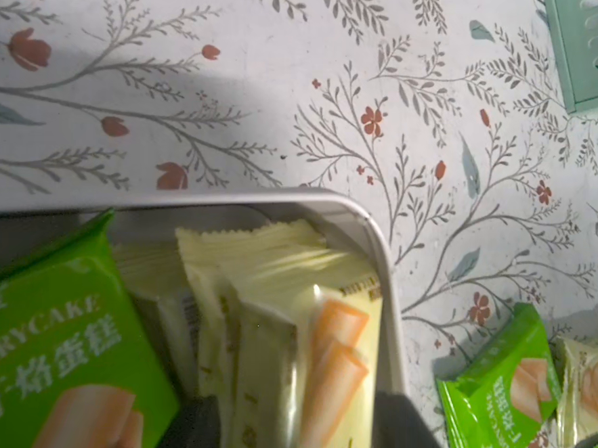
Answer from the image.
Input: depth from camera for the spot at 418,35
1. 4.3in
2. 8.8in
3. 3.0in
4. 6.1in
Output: 2
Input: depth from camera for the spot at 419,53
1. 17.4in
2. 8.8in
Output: 2
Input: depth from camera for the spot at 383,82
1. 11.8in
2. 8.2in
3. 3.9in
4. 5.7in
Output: 2
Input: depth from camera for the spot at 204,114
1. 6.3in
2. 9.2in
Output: 1
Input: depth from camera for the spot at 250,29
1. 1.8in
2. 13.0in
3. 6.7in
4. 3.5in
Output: 3
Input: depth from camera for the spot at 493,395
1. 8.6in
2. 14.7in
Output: 1
